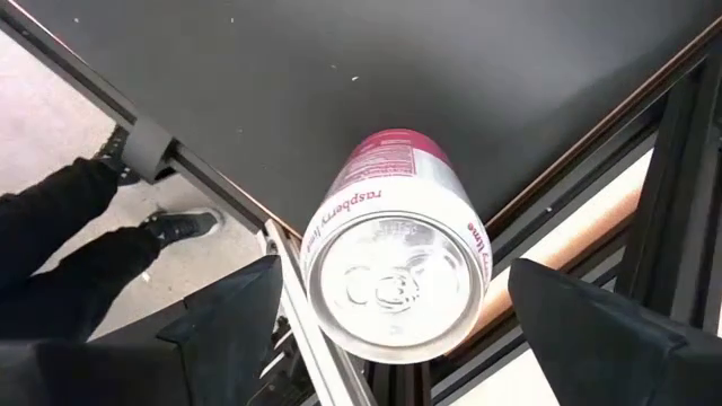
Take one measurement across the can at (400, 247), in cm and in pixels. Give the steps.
True size ≈ 6.4 cm
Endpoints: (308, 296), (473, 209)
Apparent size = sqrt((473 - 308)^2 + (296 - 209)^2) = 187 px
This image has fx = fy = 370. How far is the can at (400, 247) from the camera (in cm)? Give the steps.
Distance from the camera = focal length * true size / apparent size = 370 * 6.4 / 187 = 12.7 cm
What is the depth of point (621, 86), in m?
0.200
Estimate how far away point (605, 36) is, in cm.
19.4
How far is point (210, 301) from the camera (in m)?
0.072
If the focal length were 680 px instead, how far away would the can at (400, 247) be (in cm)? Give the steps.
Distance from the camera = focal length * true size / apparent size = 680 * 6.4 / 187 = 23.3 cm
